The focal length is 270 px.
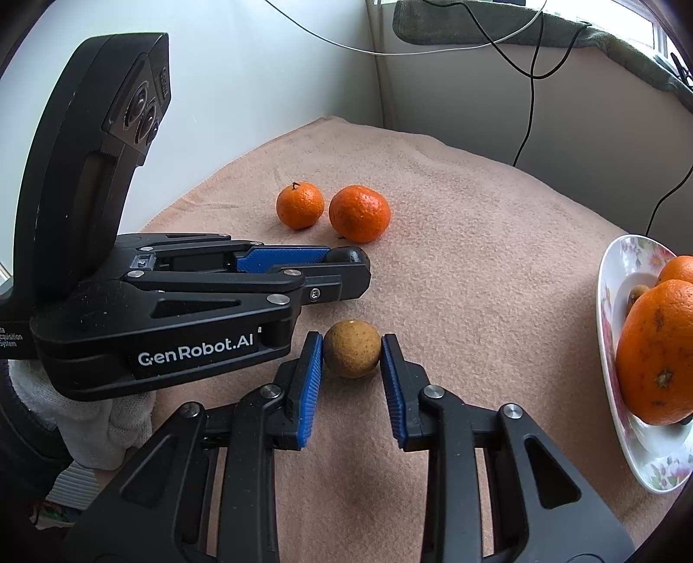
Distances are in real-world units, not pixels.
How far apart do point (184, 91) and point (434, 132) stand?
376 millimetres

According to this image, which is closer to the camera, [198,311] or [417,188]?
[198,311]

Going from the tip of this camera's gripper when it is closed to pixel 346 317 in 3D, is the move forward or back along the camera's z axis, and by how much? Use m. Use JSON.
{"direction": "forward", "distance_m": 0.019}

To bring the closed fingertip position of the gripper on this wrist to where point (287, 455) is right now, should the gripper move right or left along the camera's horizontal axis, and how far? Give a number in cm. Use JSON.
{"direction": "left", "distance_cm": 2.9}

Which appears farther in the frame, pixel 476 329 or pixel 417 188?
pixel 417 188

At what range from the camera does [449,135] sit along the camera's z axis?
37.1 centimetres

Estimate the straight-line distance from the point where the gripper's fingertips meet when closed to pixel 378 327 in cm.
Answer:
2.0

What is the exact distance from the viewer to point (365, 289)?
0.144 meters

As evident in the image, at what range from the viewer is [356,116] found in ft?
1.321

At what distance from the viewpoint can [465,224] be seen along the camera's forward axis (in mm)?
173

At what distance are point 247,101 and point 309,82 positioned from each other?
102 millimetres

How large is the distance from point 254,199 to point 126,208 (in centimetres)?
15.6

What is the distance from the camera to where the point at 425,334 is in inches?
5.23

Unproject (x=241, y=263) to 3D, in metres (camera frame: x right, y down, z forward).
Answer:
(-0.052, -0.005, 0.124)

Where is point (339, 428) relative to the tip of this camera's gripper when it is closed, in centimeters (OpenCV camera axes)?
(-0.5, 3.5, -2.1)

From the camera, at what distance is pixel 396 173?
22.6 centimetres

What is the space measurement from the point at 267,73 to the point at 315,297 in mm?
310

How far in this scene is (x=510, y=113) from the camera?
0.875 feet

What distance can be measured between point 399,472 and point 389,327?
75 mm

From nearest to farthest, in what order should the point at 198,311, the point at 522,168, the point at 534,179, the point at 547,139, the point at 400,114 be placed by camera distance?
the point at 198,311 → the point at 534,179 → the point at 547,139 → the point at 522,168 → the point at 400,114

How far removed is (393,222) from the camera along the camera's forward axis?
190 mm

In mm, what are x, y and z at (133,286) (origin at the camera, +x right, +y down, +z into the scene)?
(-66, 4, 62)

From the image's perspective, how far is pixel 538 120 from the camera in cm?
24.2

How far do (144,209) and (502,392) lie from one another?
0.354 meters

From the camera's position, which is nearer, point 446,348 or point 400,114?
point 446,348

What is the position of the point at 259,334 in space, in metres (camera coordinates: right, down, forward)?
(-0.026, 0.018, 0.073)

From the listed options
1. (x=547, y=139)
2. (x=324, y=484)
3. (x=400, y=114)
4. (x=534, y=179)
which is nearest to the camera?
(x=324, y=484)
